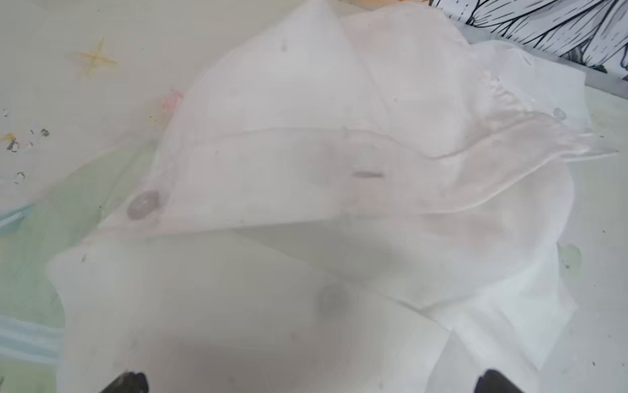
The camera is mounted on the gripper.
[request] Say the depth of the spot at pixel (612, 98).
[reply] ~33.6 centimetres
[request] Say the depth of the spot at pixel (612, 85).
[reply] ~36.1 centimetres
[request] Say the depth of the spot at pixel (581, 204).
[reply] ~29.4 centimetres
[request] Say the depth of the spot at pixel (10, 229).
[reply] ~21.0 centimetres
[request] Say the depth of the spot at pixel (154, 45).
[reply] ~26.3 centimetres
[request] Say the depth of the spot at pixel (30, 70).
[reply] ~24.1 centimetres
